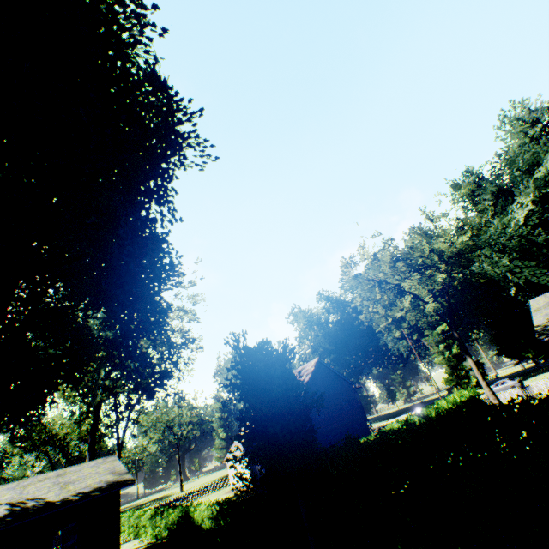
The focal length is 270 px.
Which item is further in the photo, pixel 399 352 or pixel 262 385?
pixel 399 352

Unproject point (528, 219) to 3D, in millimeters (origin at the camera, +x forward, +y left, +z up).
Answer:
(41469, -38423, 8359)

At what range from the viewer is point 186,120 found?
30.2 ft

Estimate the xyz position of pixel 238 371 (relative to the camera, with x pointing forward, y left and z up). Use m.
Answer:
(12.85, 1.67, -4.52)

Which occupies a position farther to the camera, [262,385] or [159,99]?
[159,99]

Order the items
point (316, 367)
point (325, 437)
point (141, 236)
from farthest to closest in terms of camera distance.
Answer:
point (316, 367) → point (325, 437) → point (141, 236)

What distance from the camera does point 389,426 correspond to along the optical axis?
2102 cm

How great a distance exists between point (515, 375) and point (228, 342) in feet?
255

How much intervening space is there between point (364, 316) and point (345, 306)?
7.72 m

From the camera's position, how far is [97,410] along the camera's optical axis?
27.8m

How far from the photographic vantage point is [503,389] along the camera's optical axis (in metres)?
38.0

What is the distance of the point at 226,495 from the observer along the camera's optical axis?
34125 mm

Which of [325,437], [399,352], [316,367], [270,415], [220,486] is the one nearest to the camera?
[270,415]

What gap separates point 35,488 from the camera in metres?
16.6

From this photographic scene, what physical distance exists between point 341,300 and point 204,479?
64.7 m

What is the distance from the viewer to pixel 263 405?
424 inches

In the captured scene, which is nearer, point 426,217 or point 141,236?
point 141,236

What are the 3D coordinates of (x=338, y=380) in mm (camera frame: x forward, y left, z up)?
(37125, -8643, -14328)

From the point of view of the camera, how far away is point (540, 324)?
1349 cm

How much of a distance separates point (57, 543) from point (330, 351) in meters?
61.2

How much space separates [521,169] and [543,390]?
3677 centimetres

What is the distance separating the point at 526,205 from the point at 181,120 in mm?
55395

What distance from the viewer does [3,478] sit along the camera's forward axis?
59.6m
